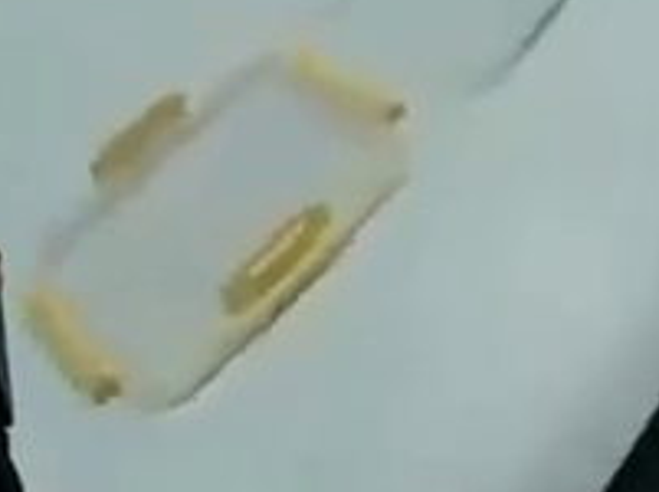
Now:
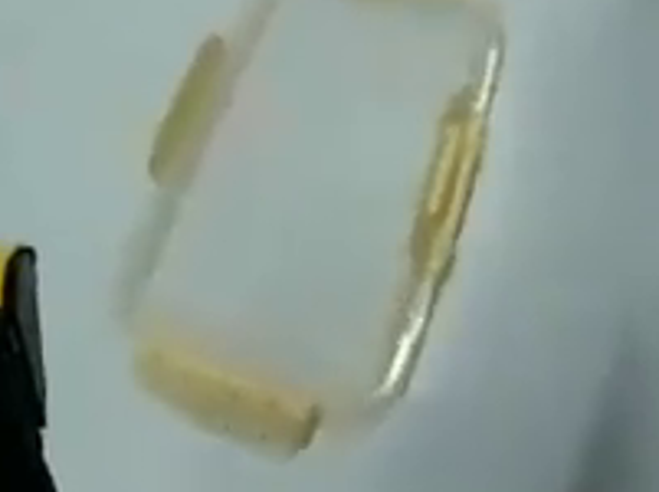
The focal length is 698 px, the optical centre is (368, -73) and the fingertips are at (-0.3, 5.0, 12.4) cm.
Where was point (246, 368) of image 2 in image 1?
[89, 333]
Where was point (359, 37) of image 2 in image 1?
[294, 134]
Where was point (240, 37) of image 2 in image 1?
[208, 104]
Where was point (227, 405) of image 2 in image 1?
[67, 351]
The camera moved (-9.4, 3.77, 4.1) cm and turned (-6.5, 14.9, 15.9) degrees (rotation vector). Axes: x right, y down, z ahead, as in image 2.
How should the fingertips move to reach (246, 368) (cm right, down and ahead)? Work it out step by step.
Same point in image 1: (89, 333)
Lens distortion: too large to triangulate
Depth ≈ 20.0 cm
Right of the camera ≈ -4.1 cm
Down from the camera ≈ 15.0 cm
From the fingertips = (right, down, depth) - fingertips = (-4.1, 15.0, 20.0) - (-0.3, 5.0, 12.4) = (-3.8, 10.0, 7.6) cm
Between the fingers? no
